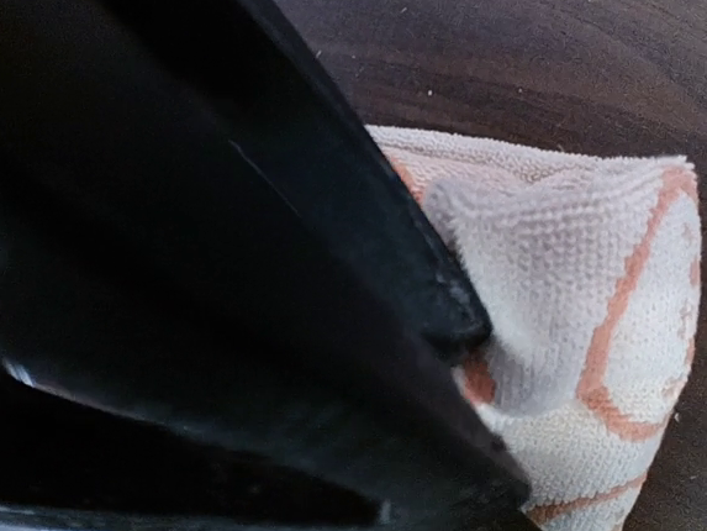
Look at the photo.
does the gripper need to shift left to line up with the towel at <576, 247>
Options: Yes | No
Answer: No
What is the depth value of the towel at <576, 247>?
Options: 51 millimeters | 7 millimeters | 13 millimeters | 26 millimeters
Answer: 51 millimeters
From the end effector's own viewpoint, up or down to point at the towel at <576, 247>?
Options: up | down
Answer: up
